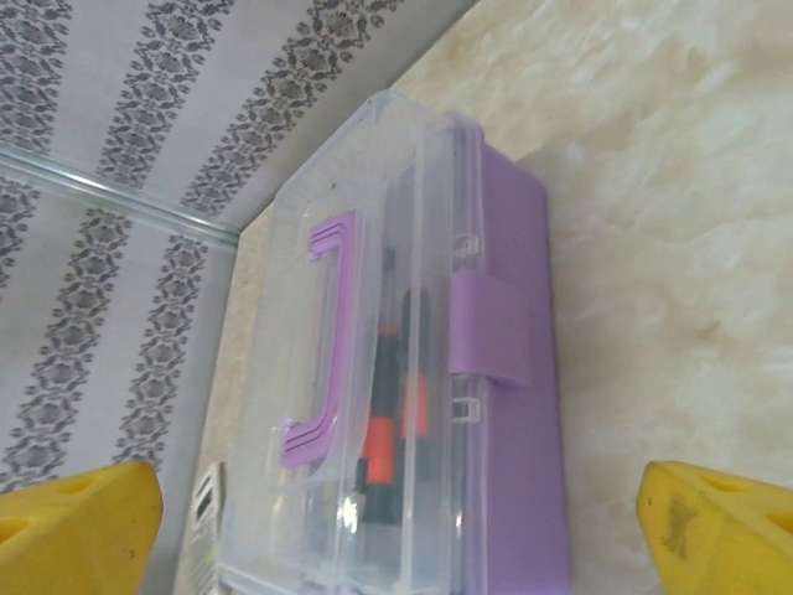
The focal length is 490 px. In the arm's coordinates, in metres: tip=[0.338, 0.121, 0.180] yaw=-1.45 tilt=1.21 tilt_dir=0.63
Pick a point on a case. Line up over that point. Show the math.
Case: pixel (496, 410)
Going straight down, the gripper lands at: (750, 524)
Gap right in the picture: about -0.068 m
Gap up in the picture: about 0.051 m
Picture right, in the arm's axes = (cos(yaw), sin(yaw)) = (cos(-1.45), sin(-1.45)) = (0.121, -0.993)
Picture up, in the arm's axes = (-sin(yaw), cos(yaw)) = (0.993, 0.121)
Move = gap right * picture right + gap up * picture up = -0.068 * (0.121, -0.993) + 0.051 * (0.993, 0.121) = (0.042, 0.074) m
Goal = tip + move = (0.338, 0.121) + (0.042, 0.074) = (0.380, 0.195) m
Length of the move = sqrt(0.042^2 + 0.074^2) = 0.085 m
Lined up before moving (within 0.02 m)? 0.085 >= 0.02, so no
